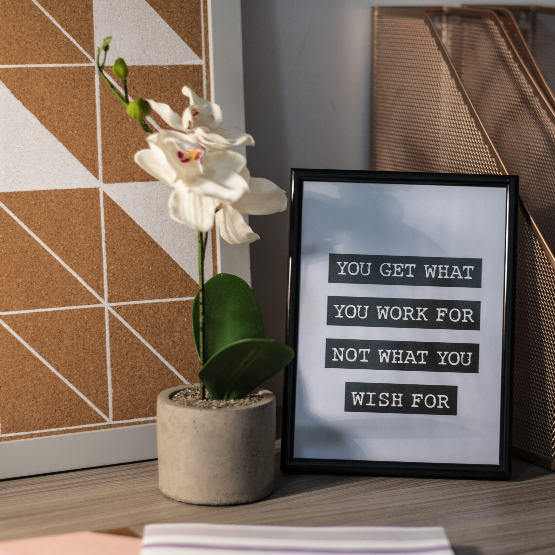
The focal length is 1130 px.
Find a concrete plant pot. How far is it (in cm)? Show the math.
Location: (216, 450)
Edge pixels: (157, 442), (274, 458)
Size in the image = √((274 - 157)² + (458 - 442)²) = 118 px
Actual size ≈ 7.6 cm
Depth = focal length × actual size / size in the image = 1130 × 7.6 / 118 = 72.8 cm
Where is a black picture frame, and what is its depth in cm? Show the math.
Location: (505, 331)
Edge pixels: (400, 174), (400, 473)
Size in the image = 473 - 174 = 299 px
Actual size ≈ 20.9 cm
Depth = focal length × actual size / size in the image = 1130 × 20.9 / 299 = 79.0 cm
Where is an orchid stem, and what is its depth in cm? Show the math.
Location: (201, 303)
Edge pixels: (201, 233), (201, 398)
Size in the image = 398 - 233 = 165 px
Actual size ≈ 10.7 cm
Depth = focal length × actual size / size in the image = 1130 × 10.7 / 165 = 73.3 cm
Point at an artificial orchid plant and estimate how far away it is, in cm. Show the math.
Location: (200, 209)
Edge pixels: (110, 36), (255, 389)
Size in the image = √((255 - 110)² + (389 - 36)²) = 382 px
Actual size ≈ 24.1 cm
Depth = focal length × actual size / size in the image = 1130 × 24.1 / 382 = 71.3 cm
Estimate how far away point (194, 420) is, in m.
0.723
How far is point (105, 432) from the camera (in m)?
0.796
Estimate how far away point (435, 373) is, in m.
0.794
